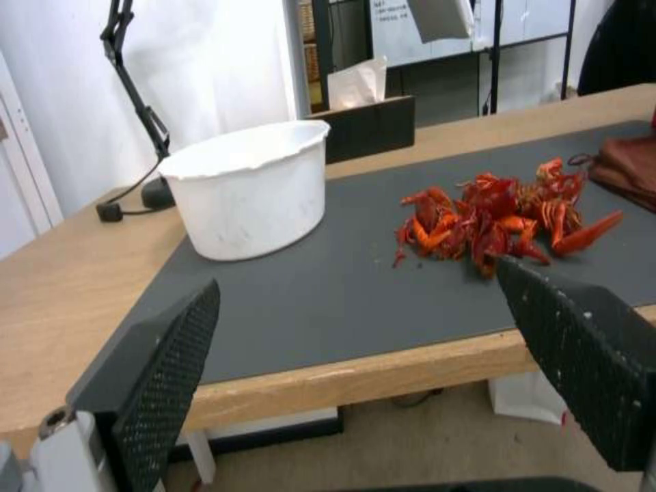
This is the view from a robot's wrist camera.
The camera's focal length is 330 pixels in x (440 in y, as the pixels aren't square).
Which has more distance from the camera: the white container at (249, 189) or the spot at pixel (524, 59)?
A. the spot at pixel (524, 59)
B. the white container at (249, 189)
A
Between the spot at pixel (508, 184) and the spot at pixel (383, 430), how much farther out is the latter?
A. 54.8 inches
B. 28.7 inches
B
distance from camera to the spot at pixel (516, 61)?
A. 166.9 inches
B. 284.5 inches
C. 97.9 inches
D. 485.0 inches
C
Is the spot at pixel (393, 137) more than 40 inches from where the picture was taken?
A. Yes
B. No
B
